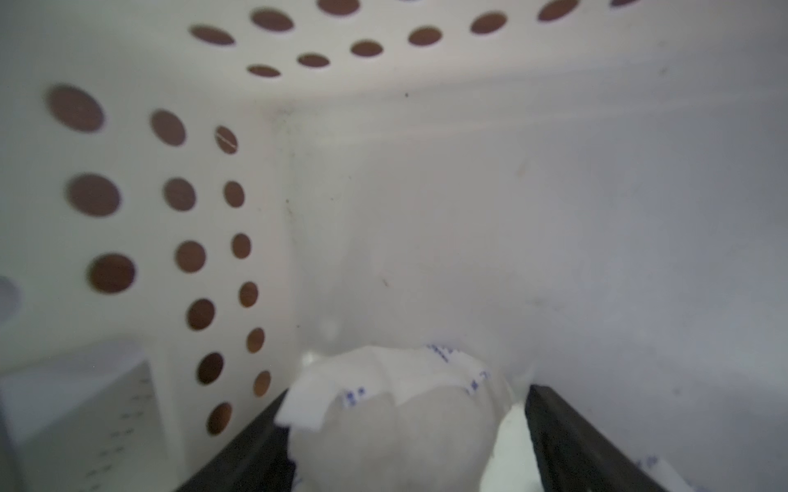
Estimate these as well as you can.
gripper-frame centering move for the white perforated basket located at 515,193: 31 millimetres to the right, 62 millimetres up
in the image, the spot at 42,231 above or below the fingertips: above
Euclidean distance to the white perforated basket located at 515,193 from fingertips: 74 millimetres
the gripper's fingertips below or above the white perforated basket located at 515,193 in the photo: below
